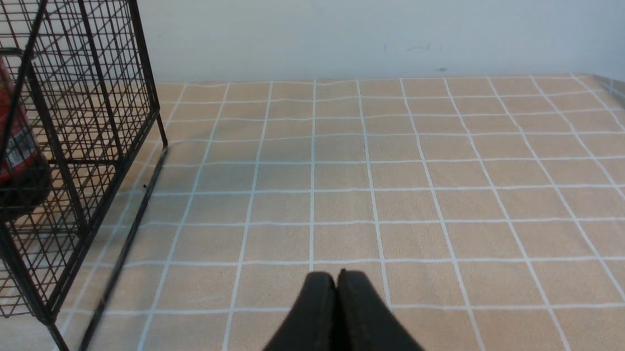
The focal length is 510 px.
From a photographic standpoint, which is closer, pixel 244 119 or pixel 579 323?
pixel 579 323

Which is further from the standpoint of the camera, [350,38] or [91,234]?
[350,38]

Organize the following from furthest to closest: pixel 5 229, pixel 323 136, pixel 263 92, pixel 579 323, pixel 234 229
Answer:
1. pixel 263 92
2. pixel 323 136
3. pixel 234 229
4. pixel 579 323
5. pixel 5 229

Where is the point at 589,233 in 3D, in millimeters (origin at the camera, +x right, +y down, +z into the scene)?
(202, 43, 369)

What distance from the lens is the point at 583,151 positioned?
0.453 metres

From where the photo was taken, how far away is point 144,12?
1.837 ft

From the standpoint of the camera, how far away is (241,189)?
42.4 centimetres

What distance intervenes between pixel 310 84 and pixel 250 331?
33.5 centimetres

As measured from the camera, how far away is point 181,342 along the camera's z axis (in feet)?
0.997

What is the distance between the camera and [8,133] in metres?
0.235

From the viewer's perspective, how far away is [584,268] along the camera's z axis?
34.3 cm

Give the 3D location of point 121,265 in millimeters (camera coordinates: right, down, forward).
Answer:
(-133, 63, 356)

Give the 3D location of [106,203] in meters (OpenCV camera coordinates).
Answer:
(-0.140, 0.019, 0.350)

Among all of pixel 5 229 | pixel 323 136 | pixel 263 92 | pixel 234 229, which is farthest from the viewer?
pixel 263 92

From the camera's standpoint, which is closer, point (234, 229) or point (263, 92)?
point (234, 229)

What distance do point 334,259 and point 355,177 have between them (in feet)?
0.320

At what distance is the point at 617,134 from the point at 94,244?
0.465 m

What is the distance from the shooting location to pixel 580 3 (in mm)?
541

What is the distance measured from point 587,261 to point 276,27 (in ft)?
1.276

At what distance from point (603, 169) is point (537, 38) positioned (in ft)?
0.654

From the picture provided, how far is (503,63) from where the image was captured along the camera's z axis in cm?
58.5

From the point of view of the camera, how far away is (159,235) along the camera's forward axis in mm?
381

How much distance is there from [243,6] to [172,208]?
0.259 m
